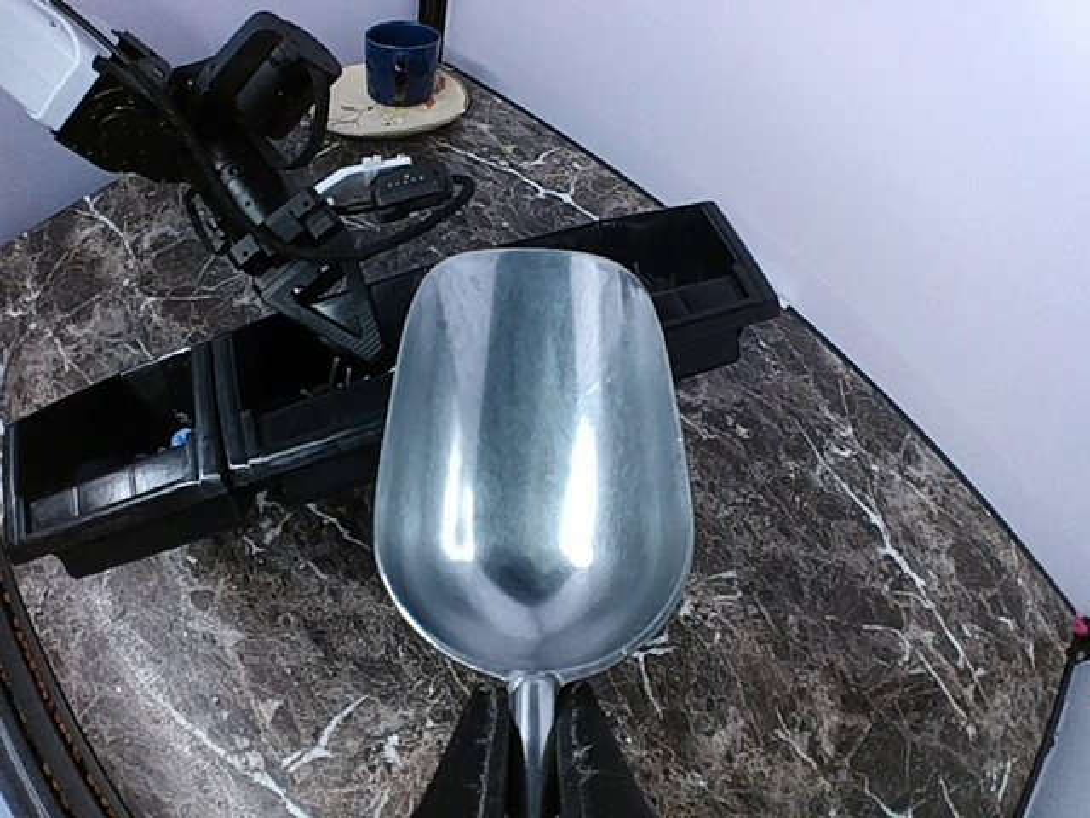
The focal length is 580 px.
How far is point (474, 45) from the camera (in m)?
0.717
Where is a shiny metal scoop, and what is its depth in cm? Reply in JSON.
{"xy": [535, 501], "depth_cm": 10.9}
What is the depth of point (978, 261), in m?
0.401
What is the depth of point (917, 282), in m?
0.462
